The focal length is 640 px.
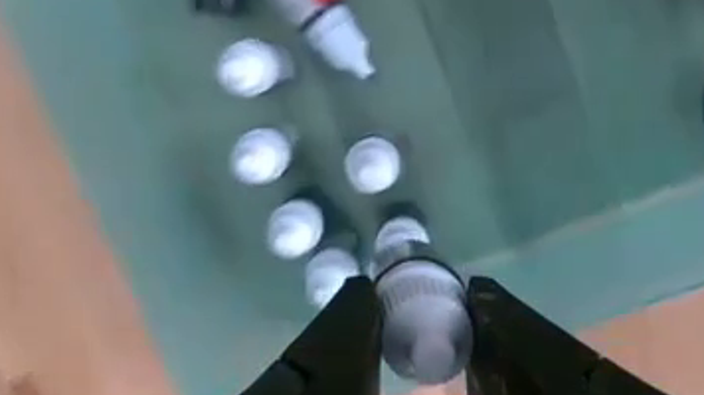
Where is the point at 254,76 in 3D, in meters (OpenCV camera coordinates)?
(-0.031, -0.039, 0.204)

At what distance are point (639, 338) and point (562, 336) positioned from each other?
19.5 centimetres

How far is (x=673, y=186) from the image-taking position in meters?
0.237

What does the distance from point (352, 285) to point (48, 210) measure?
0.202m

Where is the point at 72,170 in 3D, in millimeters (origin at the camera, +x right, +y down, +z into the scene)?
(-111, -11, 256)

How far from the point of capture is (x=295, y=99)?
242 mm

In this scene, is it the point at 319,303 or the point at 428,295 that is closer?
the point at 428,295

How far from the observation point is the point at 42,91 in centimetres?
25.0

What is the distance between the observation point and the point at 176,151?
25.0 cm

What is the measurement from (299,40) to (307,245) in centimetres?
7.7

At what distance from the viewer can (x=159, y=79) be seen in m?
0.245

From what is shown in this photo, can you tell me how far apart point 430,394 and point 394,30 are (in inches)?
5.73

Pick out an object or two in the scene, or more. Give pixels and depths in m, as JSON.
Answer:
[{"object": "small whitish food coloring bottle", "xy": [418, 332], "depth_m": 0.103}]

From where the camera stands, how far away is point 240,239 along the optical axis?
25.5 centimetres

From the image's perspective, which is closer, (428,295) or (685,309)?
(428,295)

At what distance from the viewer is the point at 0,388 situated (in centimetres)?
28.0

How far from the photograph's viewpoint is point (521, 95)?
235 millimetres
